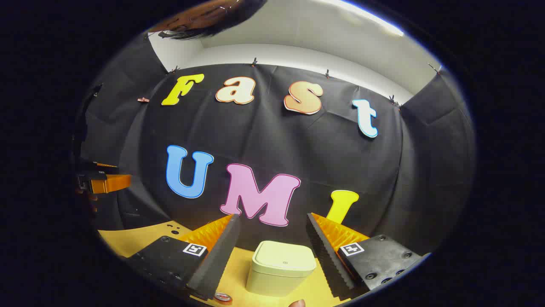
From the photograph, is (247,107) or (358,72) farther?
(358,72)

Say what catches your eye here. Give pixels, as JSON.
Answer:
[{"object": "bin", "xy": [281, 273]}, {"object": "table", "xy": [127, 241]}]

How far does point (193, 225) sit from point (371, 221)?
42.94 inches

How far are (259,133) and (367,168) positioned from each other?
0.60m

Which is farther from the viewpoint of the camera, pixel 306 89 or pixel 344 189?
pixel 306 89

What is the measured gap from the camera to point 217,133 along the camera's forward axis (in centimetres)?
63.7

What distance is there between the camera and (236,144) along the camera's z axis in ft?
2.08

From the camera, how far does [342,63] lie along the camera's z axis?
31.36 inches

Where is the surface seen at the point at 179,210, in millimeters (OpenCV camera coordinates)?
(-589, 374, 640)

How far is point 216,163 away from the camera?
625 mm

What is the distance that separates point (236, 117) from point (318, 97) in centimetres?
46.9

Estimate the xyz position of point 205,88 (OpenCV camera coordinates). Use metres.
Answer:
(-0.414, -0.469, 0.647)

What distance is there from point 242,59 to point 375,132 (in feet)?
3.62

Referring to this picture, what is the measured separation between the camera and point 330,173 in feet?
1.96

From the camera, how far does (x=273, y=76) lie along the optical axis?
0.71 meters

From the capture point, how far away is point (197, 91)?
64.2 centimetres

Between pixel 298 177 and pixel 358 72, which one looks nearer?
pixel 298 177

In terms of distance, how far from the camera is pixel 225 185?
620 millimetres
